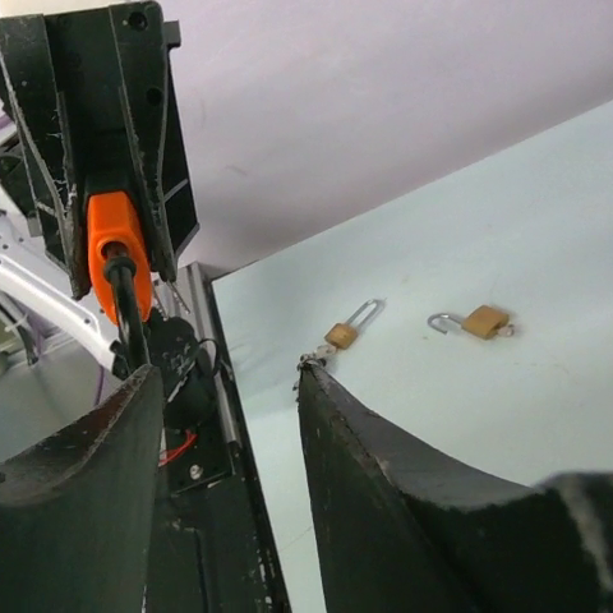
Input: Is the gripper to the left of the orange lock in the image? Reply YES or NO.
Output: NO
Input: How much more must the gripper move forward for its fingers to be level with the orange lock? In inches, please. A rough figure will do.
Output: 2 inches
